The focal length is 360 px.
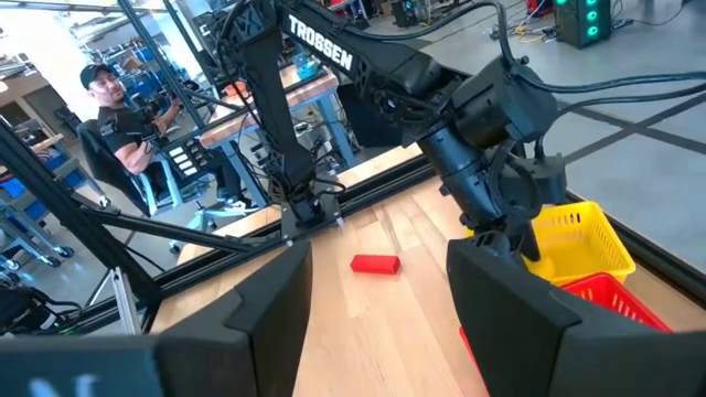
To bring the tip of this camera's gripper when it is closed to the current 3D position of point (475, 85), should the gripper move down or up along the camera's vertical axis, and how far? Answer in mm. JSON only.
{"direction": "up", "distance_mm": 118}

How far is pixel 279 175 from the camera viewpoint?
64.9cm

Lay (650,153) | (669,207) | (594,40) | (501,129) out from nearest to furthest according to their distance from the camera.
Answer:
1. (501,129)
2. (669,207)
3. (650,153)
4. (594,40)

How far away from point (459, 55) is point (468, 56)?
17.4 centimetres

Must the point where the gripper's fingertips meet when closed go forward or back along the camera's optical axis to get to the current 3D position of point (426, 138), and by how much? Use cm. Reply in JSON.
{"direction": "forward", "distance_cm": 24.5}

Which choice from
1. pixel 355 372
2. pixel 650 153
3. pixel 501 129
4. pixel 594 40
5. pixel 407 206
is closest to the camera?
pixel 501 129

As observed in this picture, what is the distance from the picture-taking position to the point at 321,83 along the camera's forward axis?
6.019 ft

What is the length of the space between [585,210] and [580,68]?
2942 millimetres

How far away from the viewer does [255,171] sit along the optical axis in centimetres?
201.3

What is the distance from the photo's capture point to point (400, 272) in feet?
1.73

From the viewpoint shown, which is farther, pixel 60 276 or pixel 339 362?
pixel 60 276

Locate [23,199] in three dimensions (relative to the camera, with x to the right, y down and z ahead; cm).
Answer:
(-295.8, 3.0, 317.2)

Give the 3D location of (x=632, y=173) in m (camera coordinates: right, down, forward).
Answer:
(1.344, -0.106, 1.680)

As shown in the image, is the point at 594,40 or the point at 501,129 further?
the point at 594,40

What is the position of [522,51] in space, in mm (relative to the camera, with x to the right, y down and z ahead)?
(1704, -1442, 3518)

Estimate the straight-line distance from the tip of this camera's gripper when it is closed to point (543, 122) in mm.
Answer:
265

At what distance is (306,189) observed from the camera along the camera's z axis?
27.07 inches

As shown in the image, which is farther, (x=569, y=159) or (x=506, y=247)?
(x=569, y=159)

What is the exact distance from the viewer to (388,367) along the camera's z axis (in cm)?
41.0

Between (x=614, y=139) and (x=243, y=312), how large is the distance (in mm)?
2388

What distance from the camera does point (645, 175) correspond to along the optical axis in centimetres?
163.6

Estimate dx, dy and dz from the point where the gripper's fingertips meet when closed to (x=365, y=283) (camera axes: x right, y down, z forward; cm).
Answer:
(1.1, 11.4, 42.5)

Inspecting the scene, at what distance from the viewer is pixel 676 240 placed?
1.32 meters

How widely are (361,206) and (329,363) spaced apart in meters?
0.32

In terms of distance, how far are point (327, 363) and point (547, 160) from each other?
348mm

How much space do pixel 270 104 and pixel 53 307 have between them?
65.0 cm

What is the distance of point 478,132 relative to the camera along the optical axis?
0.33 metres
